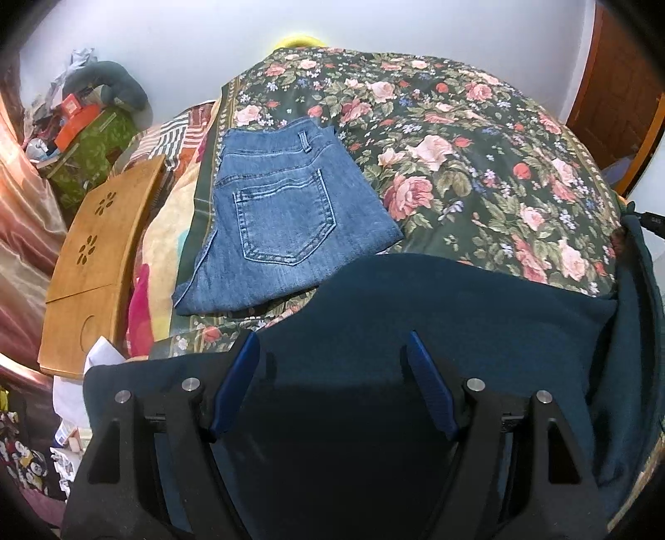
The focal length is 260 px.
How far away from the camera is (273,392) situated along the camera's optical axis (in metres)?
0.13

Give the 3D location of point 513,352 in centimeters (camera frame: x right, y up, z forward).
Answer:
(10.8, -5.1, 12.0)

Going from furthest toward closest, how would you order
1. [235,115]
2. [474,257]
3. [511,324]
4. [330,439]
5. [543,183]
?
[235,115]
[543,183]
[474,257]
[511,324]
[330,439]

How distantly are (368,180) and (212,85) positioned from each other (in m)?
1.30

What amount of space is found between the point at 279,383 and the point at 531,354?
154mm

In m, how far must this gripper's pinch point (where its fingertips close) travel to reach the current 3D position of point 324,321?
0.02

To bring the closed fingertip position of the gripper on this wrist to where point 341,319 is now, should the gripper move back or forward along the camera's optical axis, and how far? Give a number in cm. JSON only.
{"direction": "forward", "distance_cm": 2.2}

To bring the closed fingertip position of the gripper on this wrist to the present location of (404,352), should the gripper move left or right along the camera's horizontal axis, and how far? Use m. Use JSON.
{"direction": "right", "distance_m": 0.040}

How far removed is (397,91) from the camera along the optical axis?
392 mm

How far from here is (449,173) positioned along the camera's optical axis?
22.1 centimetres

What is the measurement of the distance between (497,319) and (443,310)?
38 mm

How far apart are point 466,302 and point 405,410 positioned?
0.08 meters

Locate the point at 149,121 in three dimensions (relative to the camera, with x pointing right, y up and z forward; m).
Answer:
(-1.079, 0.861, 1.020)

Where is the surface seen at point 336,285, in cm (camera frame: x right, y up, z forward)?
(0.1, -1.1, 16.6)

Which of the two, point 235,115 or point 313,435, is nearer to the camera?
point 313,435

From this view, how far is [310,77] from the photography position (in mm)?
403

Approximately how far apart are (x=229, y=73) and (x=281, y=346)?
141.7 centimetres

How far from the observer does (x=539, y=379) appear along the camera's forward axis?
0.10 meters

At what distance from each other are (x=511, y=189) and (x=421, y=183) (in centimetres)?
11.6

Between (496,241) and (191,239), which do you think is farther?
(191,239)

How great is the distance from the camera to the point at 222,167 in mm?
326

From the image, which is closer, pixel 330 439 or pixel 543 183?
pixel 330 439

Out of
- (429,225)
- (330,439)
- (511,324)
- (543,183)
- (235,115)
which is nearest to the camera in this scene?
(330,439)

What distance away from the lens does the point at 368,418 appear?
0.12 meters

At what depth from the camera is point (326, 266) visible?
0.776 feet

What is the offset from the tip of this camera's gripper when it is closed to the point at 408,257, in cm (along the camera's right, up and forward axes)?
(5.0, 4.2, 3.4)

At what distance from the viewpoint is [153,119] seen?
3.351ft
